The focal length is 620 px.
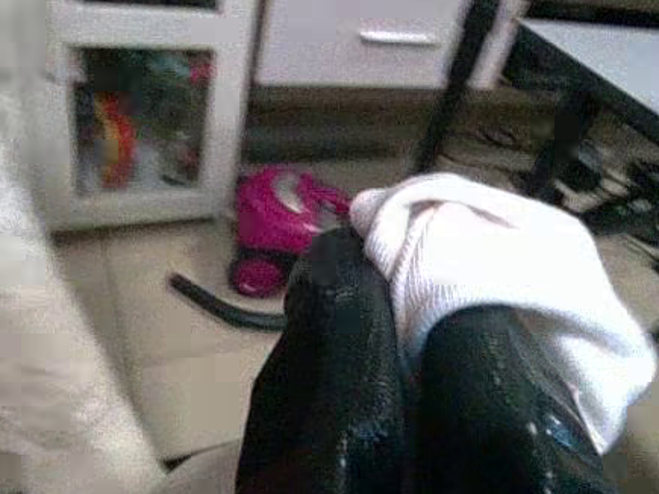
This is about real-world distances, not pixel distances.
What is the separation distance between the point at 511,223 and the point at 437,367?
0.028m

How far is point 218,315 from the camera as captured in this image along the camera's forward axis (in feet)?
3.636

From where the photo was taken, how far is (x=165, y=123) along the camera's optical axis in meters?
1.104

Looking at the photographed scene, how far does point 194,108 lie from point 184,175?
154 mm

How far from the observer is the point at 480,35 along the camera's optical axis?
1.639ft

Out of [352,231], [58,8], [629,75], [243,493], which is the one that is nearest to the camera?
[243,493]

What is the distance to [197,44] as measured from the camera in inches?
38.24

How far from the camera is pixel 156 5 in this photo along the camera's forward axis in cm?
94.0

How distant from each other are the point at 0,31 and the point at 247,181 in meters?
0.469

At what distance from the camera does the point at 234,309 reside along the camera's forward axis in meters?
1.112

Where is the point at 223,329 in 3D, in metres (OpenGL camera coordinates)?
(-0.187, -0.146, -1.096)

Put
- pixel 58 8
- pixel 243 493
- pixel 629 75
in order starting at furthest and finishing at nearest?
pixel 58 8 > pixel 629 75 > pixel 243 493

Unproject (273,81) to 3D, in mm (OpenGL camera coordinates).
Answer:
(-101, 295, -1084)

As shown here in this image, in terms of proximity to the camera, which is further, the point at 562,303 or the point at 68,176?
the point at 68,176

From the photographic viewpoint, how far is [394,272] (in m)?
0.075

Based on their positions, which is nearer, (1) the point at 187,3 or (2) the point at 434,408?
(2) the point at 434,408

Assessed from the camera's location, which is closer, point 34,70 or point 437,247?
point 437,247

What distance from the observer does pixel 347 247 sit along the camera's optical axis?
80 millimetres

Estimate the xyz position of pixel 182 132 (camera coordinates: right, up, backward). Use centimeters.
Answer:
(-27.1, 20.9, -112.4)

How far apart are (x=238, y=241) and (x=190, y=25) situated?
0.391 m

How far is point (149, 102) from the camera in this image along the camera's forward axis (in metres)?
1.063

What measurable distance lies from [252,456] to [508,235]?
0.143ft
